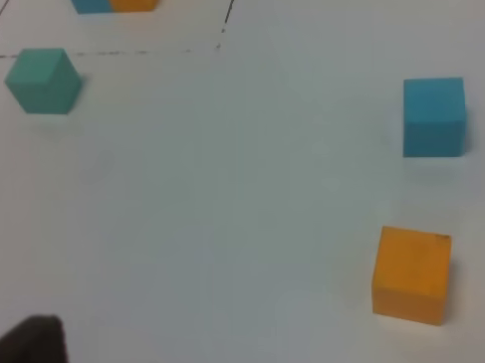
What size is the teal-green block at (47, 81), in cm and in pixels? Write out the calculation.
Actual size ≈ 6.6 cm
Edge pixels: (5, 81), (82, 81)
Size in the image = 82 - 5 = 77 px
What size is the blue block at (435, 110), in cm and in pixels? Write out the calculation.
Actual size ≈ 5.5 cm
Edge pixels: (435, 79), (435, 156)
Size in the image = 156 - 79 = 77 px
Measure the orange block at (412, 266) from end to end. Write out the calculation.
Actual size ≈ 5.3 cm
Edge pixels: (405, 319), (418, 231)
Size in the image = √((418 - 405)² + (319 - 231)²) = 89 px
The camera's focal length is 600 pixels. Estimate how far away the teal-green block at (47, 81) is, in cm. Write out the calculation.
Distance from the camera = focal length × actual size / size in the image = 600 × 6.6 / 77 = 51.4 cm
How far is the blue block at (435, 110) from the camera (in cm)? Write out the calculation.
Distance from the camera = focal length × actual size / size in the image = 600 × 5.5 / 77 = 42.9 cm
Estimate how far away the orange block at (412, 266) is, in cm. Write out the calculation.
Distance from the camera = focal length × actual size / size in the image = 600 × 5.3 / 89 = 35.7 cm
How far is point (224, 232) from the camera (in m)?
0.43
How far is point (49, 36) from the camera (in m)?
0.61
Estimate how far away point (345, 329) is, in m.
0.37
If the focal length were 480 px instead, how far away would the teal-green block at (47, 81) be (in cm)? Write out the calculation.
Distance from the camera = focal length × actual size / size in the image = 480 × 6.6 / 77 = 41.1 cm
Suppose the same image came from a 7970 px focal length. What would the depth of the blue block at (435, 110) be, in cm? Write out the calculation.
Distance from the camera = focal length × actual size / size in the image = 7970 × 5.5 / 77 = 569.3 cm
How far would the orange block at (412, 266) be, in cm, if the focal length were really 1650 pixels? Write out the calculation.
Distance from the camera = focal length × actual size / size in the image = 1650 × 5.3 / 89 = 98.3 cm
